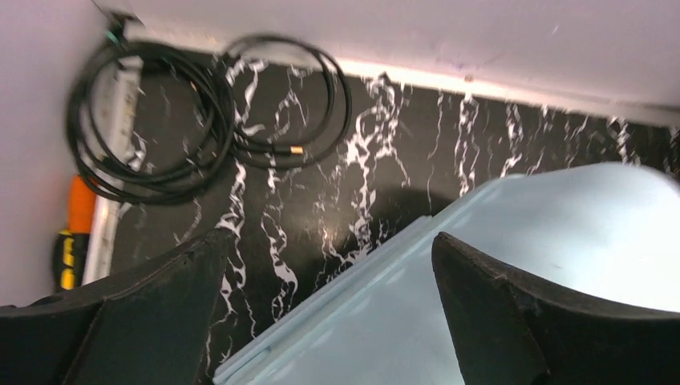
Give me the range from the camera to the spot at column 346, row 112.
=> 0.398 m
Find the distance between the spot at column 135, row 231 and the spot at column 220, row 220.
=> 0.085 m
closest to cam between the spot at column 558, row 364 and the spot at column 135, row 231?
=> the spot at column 558, row 364
